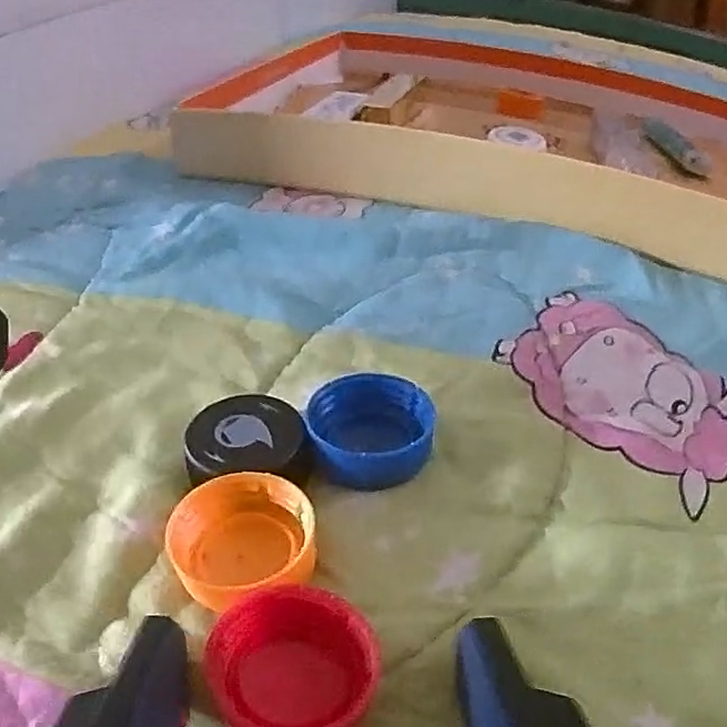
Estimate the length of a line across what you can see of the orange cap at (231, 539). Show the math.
True span ~ 3.1 cm
Endpoints: (170, 561), (313, 511)
Span in pixels = sqrt((313 - 170)**2 + (561 - 511)**2) = 151 px
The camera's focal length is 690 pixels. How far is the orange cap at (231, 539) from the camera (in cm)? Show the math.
Distance from the camera = focal length * true span / span in pixels = 690 * 3.1 / 151 = 14.2 cm
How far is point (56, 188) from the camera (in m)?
0.298
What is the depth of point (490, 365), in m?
0.194
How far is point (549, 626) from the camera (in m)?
0.132
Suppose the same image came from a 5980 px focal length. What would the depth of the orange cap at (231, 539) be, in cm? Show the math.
Distance from the camera = focal length * true span / span in pixels = 5980 * 3.1 / 151 = 122.8 cm
